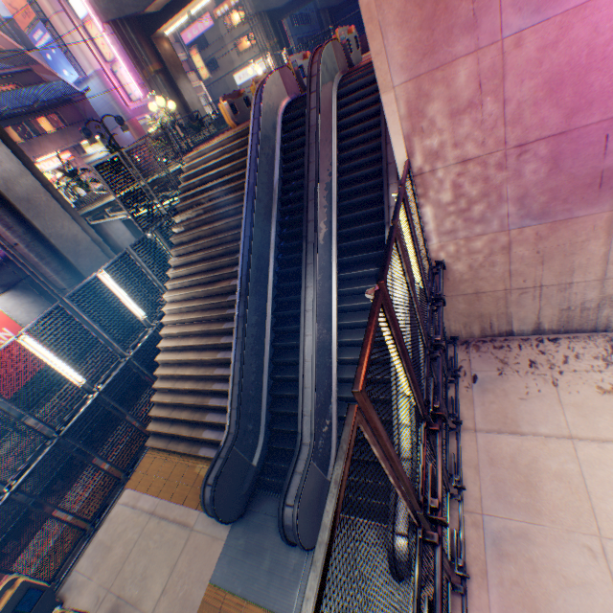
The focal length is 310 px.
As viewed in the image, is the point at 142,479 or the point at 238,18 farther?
the point at 238,18

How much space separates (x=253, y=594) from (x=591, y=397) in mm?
7399

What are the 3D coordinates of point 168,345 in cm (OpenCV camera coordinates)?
(-452, 127, 1000)

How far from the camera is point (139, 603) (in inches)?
251

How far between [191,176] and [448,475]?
12226mm

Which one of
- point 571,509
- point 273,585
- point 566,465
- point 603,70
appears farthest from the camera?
point 273,585

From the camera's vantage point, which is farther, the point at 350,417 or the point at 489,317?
the point at 489,317

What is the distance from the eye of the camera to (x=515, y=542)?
4.83m

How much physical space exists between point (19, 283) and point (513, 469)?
20328 mm

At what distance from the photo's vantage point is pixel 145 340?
993cm

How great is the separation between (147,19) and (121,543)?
1058 inches

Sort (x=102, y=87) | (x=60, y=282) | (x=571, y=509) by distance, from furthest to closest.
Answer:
1. (x=102, y=87)
2. (x=60, y=282)
3. (x=571, y=509)

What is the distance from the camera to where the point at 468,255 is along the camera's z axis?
21.2ft

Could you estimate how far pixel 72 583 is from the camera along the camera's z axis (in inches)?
288

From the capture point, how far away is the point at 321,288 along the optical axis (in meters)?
7.10

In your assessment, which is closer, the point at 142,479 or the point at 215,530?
the point at 215,530

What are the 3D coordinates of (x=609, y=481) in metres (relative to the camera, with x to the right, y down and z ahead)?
(4.87, 2.81, 4.92)

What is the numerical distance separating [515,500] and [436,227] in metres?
5.10

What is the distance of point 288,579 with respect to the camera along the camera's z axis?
18.5 ft

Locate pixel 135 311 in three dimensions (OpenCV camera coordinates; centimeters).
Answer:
(-554, 17, 994)

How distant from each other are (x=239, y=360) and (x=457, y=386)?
17.0ft

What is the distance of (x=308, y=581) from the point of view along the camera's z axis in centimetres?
150

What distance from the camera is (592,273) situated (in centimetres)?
595
